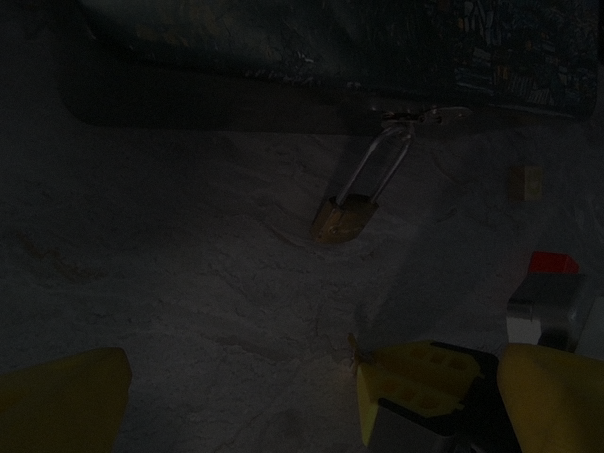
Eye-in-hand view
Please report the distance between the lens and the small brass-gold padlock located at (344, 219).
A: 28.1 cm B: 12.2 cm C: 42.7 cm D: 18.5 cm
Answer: D
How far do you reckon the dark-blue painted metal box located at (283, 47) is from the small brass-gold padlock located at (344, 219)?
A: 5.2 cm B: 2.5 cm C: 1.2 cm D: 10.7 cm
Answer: D
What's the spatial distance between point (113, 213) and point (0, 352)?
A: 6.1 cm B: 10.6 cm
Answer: A
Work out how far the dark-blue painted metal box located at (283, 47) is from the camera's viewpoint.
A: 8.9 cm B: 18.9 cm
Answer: A
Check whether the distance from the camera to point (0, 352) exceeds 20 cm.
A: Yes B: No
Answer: B
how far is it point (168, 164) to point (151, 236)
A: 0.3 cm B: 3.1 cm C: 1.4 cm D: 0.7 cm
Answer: B
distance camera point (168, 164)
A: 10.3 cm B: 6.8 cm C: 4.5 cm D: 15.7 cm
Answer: D
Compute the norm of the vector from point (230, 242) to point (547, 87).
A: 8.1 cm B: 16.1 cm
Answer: B
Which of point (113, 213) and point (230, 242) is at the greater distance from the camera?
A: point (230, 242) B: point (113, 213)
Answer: A
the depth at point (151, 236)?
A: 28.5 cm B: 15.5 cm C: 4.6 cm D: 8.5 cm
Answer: B
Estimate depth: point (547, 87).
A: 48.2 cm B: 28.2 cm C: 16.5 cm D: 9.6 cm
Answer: C
